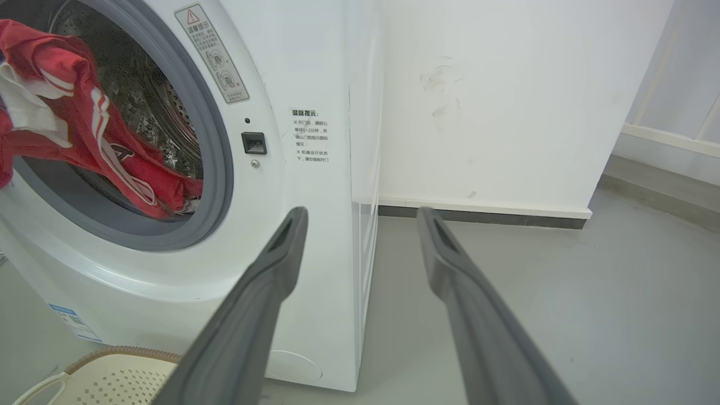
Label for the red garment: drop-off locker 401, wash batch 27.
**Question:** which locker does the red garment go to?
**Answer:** The red garment goes to locker 401.

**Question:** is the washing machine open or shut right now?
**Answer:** Open, with cloth hanging out

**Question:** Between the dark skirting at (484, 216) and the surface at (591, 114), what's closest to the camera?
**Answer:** surface at (591, 114)

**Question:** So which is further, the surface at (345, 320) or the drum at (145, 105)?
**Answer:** drum at (145, 105)

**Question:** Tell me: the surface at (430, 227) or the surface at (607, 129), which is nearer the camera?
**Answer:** surface at (430, 227)

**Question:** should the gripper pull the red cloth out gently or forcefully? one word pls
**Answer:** Gently

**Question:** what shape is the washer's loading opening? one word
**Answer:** Round

